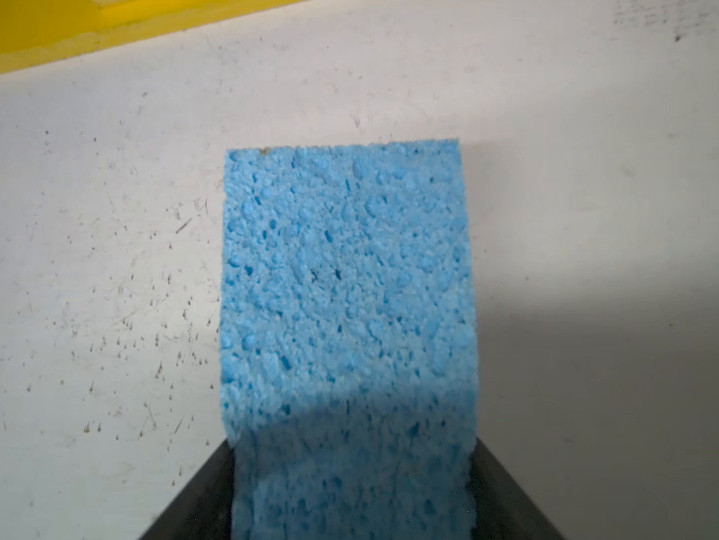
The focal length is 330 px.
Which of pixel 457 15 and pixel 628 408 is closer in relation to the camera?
pixel 628 408

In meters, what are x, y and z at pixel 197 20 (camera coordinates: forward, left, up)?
(0.210, 0.106, 0.152)

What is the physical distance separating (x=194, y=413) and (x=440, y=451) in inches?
4.77

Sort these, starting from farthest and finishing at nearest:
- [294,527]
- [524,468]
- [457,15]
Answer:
[457,15], [524,468], [294,527]

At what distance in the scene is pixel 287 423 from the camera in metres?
0.088

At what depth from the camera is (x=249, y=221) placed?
0.325ft

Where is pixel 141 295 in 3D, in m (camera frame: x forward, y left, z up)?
(0.174, 0.115, -0.012)

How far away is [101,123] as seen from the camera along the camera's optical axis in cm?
20.6

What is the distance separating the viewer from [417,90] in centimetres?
17.9

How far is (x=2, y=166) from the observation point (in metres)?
0.209

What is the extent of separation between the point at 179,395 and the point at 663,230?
0.229 meters

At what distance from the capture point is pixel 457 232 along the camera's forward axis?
0.099m

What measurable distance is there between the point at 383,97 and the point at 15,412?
246 millimetres

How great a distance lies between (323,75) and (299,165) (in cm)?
11.6

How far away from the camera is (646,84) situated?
0.163m

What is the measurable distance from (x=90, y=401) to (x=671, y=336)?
0.860ft

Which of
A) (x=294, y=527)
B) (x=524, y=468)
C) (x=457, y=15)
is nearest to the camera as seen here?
(x=294, y=527)

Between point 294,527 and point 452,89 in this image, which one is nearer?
point 294,527

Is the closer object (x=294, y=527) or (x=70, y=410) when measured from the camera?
(x=294, y=527)

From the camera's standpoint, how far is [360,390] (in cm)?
8.8

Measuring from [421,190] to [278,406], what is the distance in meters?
0.070

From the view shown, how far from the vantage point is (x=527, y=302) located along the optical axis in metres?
0.147

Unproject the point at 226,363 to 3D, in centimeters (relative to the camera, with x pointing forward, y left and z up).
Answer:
(9.1, 3.7, -2.4)
